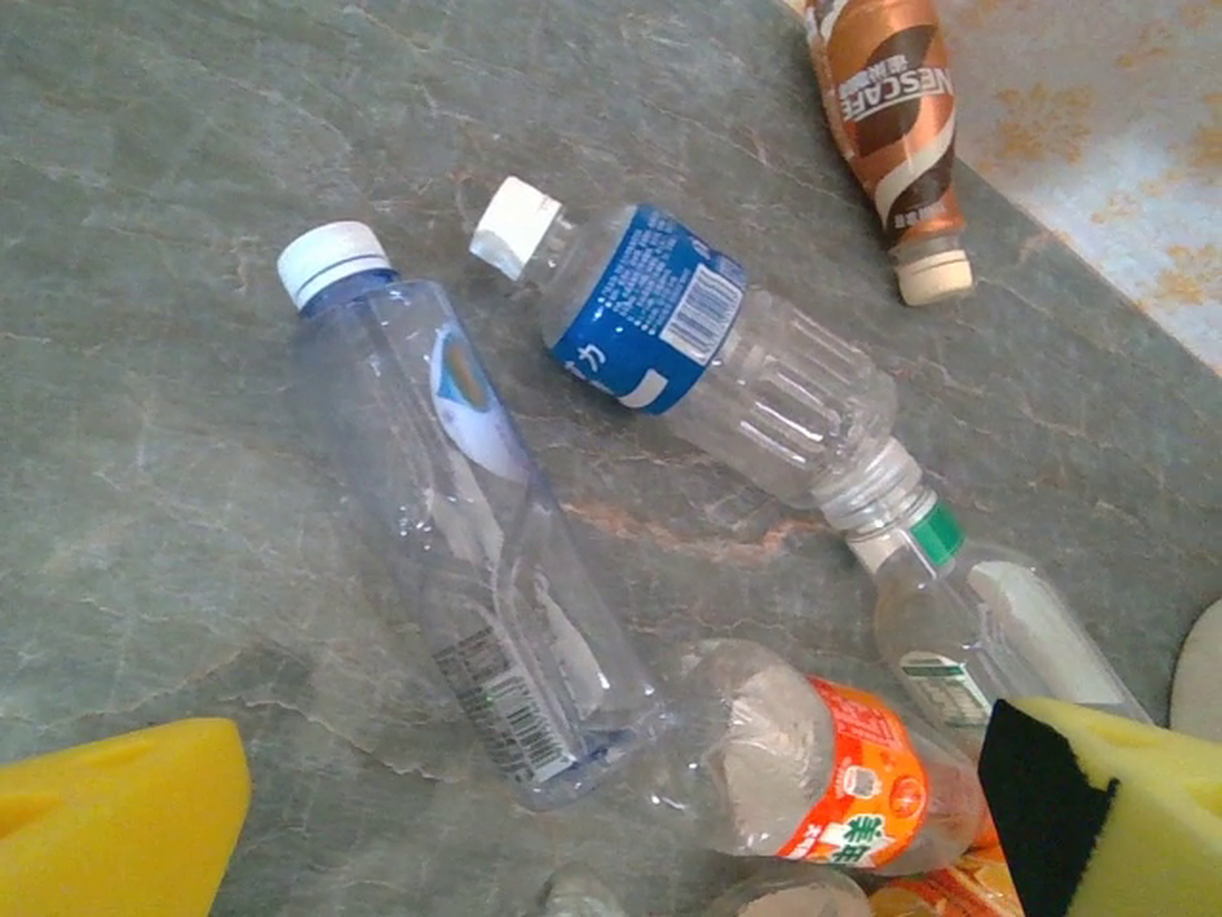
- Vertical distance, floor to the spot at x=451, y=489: 2.0 in.
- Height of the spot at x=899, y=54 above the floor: 2.1 in.
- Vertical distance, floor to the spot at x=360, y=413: 1.7 in.
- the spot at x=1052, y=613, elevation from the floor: 2.2 in.
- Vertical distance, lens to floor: 10.0 in.
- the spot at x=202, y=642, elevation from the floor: 0.0 in.
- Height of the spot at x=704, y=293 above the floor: 2.5 in.
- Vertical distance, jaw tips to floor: 6.4 in.
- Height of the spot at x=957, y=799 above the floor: 1.8 in.
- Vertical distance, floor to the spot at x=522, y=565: 2.0 in.
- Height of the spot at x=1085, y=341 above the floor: 0.0 in.
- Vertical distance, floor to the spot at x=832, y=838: 1.8 in.
